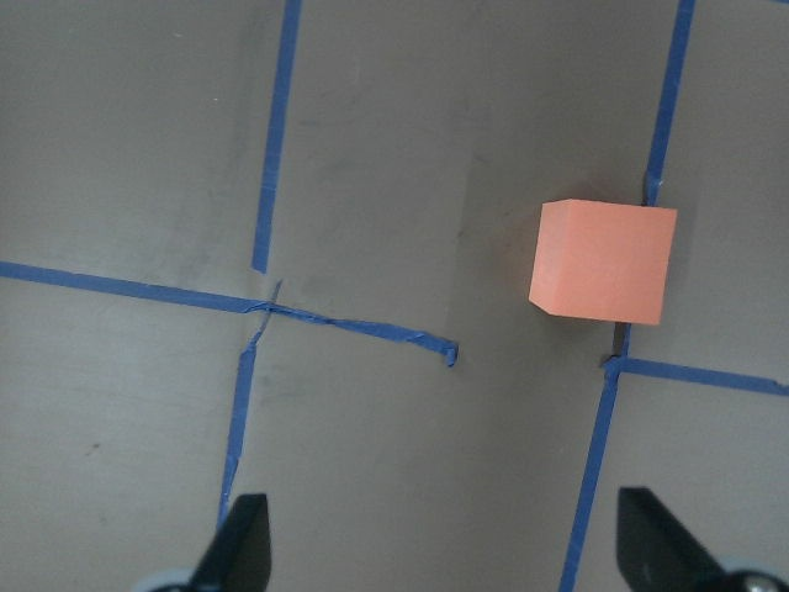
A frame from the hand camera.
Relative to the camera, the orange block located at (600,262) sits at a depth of 304 mm.
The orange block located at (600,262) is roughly 74 mm across.
